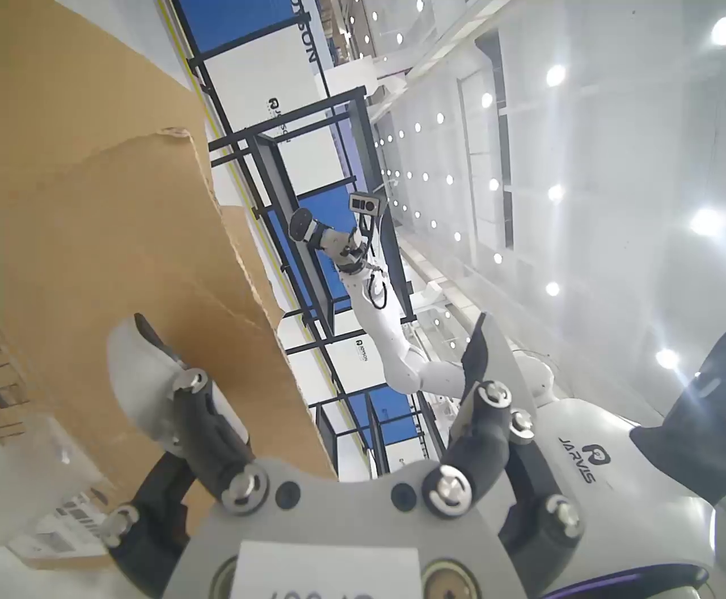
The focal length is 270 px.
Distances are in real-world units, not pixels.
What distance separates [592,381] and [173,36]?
739.1cm

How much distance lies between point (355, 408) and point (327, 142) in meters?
3.168

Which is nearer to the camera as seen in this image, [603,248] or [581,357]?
[603,248]

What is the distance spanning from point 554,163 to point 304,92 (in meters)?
3.957

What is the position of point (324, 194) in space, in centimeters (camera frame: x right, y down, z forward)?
(-24.1, -118.8, 291.8)

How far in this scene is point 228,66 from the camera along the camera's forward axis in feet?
7.636

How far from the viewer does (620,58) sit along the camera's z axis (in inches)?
112.33

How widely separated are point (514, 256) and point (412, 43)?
4.334 m

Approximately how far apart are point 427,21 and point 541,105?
239.2 centimetres

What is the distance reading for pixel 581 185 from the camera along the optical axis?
3861mm

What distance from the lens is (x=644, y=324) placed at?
3778mm

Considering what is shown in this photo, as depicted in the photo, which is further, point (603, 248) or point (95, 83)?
point (603, 248)

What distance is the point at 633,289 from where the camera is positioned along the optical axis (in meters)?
3.784

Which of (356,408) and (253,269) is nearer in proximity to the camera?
(253,269)

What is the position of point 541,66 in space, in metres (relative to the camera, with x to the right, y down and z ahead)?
(2.815, -3.442, 3.600)

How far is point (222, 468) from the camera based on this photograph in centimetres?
6.5

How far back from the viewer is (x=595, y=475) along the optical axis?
333mm

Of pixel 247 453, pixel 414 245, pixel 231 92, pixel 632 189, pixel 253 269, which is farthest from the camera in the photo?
pixel 414 245

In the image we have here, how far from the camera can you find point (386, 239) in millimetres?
987

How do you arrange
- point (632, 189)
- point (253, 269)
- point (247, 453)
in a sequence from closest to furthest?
point (247, 453), point (253, 269), point (632, 189)

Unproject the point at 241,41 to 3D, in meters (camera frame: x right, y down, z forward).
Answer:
(-0.932, -2.326, 2.239)

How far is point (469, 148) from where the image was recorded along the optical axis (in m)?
5.061

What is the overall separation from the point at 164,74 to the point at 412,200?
705.0cm
